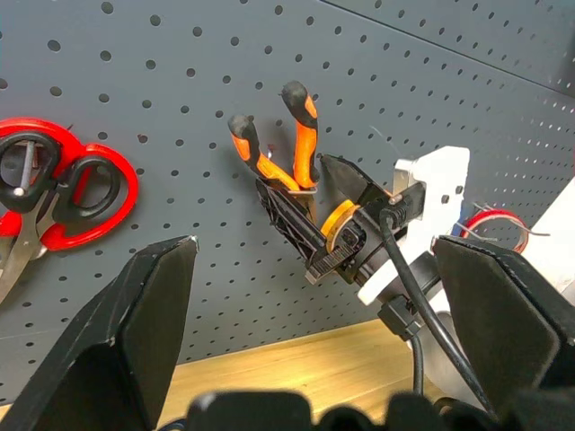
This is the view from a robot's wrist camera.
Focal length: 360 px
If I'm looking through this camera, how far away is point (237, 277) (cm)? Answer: 38.2 centimetres
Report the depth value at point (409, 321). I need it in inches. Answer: 7.9 inches
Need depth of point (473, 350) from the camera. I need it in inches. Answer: 3.4 inches
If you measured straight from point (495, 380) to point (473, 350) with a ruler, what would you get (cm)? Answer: 1.0 centimetres
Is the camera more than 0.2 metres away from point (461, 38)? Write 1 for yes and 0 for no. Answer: 1
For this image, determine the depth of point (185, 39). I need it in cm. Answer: 22.0 centimetres
